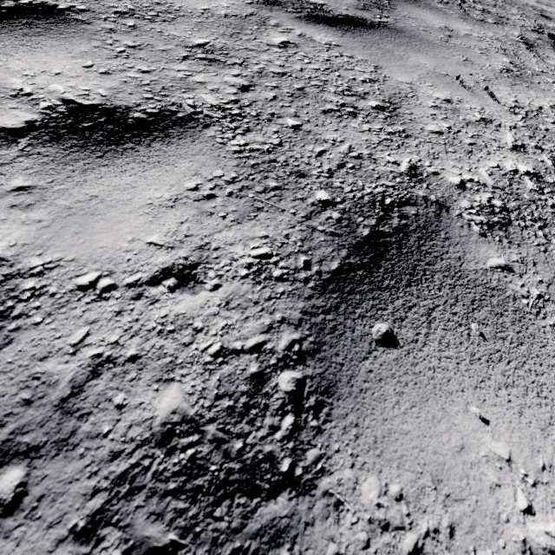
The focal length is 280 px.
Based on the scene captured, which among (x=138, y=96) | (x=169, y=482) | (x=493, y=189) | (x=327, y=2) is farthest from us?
(x=327, y=2)

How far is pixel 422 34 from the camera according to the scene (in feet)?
8.57

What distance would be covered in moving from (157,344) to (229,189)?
603 millimetres

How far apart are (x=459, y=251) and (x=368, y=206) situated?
38 cm

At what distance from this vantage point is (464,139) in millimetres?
1587

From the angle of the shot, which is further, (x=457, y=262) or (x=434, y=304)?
(x=457, y=262)

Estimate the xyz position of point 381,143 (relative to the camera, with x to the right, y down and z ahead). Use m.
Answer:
(0.52, -0.67, 1.39)

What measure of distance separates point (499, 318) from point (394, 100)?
1.46 m

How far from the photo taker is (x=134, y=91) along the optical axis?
1248mm

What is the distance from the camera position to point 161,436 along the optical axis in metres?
0.58

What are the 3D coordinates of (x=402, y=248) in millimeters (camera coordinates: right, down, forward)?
(456, -106, 1011)

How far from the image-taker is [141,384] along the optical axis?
0.62 meters

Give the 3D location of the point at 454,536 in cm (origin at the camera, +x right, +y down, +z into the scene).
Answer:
(37, 54, 58)

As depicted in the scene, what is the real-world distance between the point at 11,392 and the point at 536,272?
64.8 inches

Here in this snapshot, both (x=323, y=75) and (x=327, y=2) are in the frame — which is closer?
(x=323, y=75)

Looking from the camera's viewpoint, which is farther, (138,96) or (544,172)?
(544,172)

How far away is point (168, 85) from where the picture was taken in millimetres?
1327

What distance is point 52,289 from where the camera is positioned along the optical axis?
27.7 inches

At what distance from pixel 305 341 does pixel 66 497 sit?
1.87 feet

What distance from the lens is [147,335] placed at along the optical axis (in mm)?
686

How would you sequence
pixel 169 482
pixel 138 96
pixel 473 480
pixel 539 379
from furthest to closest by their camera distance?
pixel 138 96 > pixel 539 379 > pixel 473 480 > pixel 169 482

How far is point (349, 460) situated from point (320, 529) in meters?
0.14

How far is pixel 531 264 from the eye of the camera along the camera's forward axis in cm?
109
